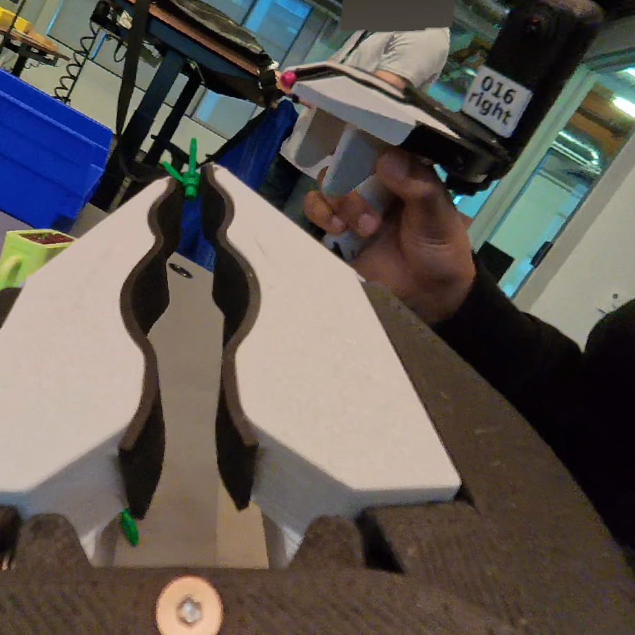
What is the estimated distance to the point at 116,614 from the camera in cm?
5.2

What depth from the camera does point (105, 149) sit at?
0.644 m

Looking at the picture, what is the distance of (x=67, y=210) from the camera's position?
485 mm

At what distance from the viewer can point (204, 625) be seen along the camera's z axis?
56 mm

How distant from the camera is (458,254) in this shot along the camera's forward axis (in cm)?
35.0

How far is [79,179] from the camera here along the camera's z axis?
474 millimetres

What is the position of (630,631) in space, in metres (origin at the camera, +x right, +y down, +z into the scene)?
(0.027, 0.028, 0.066)

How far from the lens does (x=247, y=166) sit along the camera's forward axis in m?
2.068

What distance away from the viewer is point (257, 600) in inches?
2.19

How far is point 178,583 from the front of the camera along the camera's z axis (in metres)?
0.055
